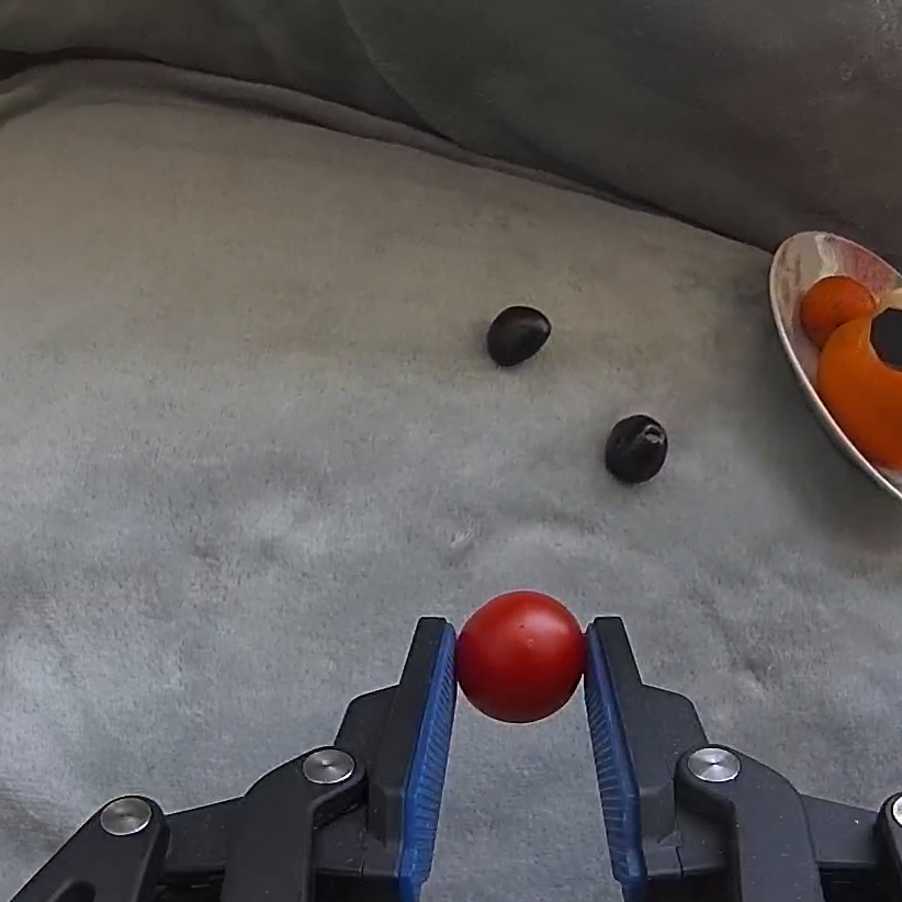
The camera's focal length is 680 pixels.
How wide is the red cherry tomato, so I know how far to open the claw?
2.3 centimetres

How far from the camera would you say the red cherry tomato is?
10.8 centimetres

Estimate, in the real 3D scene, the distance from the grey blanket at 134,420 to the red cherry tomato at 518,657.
15.7 centimetres

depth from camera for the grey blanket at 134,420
19.3 centimetres

